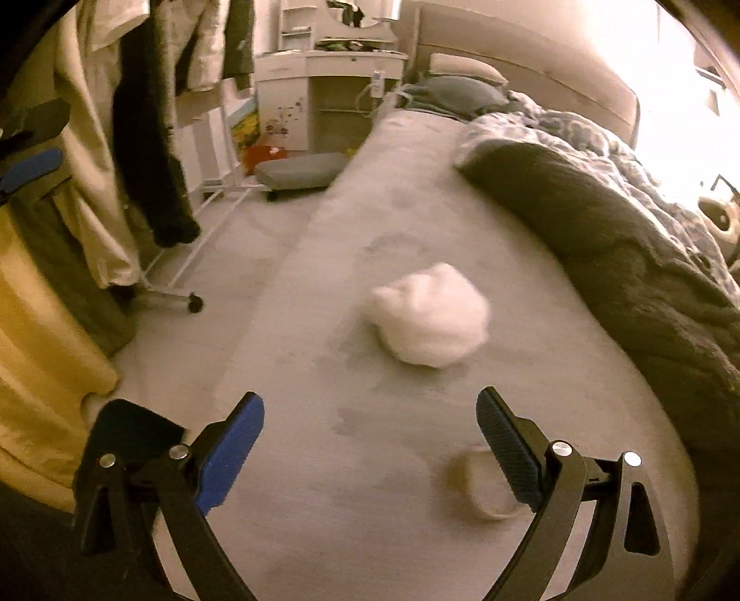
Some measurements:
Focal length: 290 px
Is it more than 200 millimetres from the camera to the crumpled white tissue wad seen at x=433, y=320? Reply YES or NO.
NO
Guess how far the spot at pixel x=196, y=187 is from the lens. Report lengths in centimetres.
approx. 108.0 centimetres
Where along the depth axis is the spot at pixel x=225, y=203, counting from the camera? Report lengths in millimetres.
approx. 1100 millimetres
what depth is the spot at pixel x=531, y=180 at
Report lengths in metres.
approx. 0.258 metres
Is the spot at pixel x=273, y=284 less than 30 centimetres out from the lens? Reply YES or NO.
YES
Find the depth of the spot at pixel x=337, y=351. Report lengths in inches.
approx. 7.1 inches
